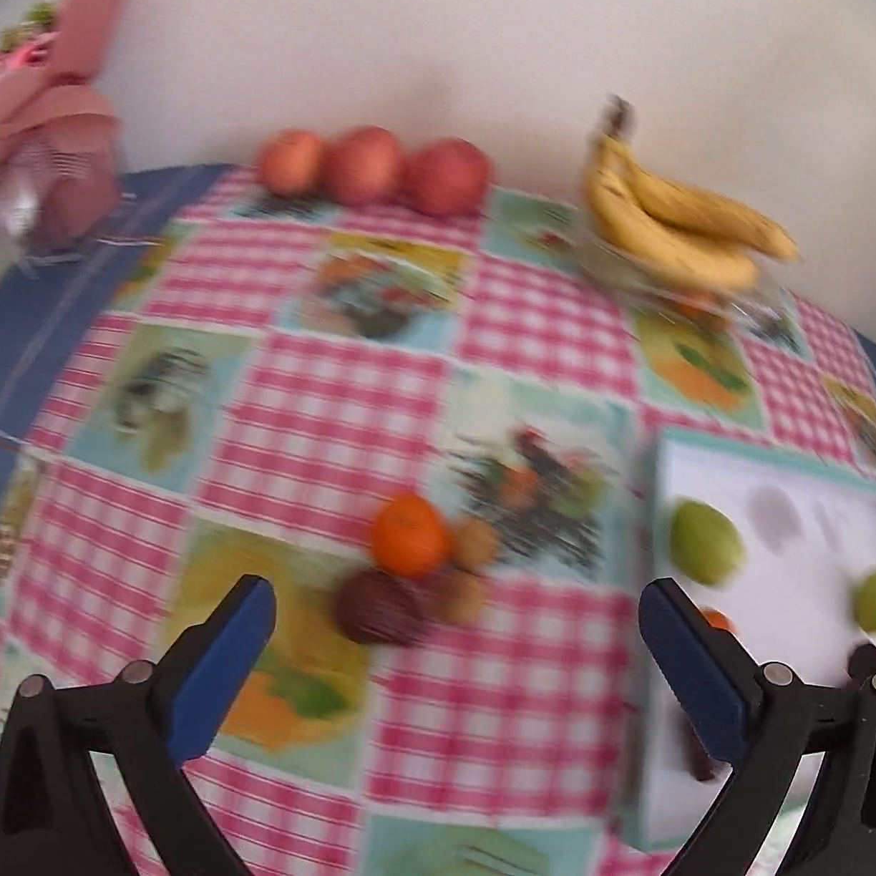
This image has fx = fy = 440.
- Perspective aside, which is larger in reality, the small tan round fruit located at (475, 538) or the dark wrinkled fruit located at (376, 606)? Answer in JSON.
- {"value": "dark wrinkled fruit"}
- At a 6 cm opening, is the orange located at (411, 534) narrow enough for the gripper fingers? Answer in JSON.
- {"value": true}
